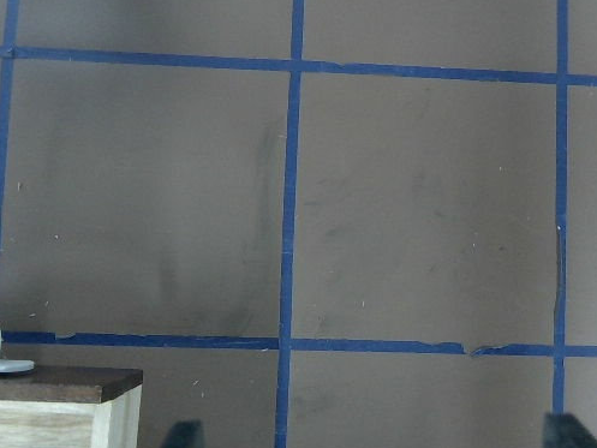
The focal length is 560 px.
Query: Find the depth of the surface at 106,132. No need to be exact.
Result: 48 cm
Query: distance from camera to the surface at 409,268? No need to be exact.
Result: 47 cm
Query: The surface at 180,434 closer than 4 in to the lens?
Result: nope
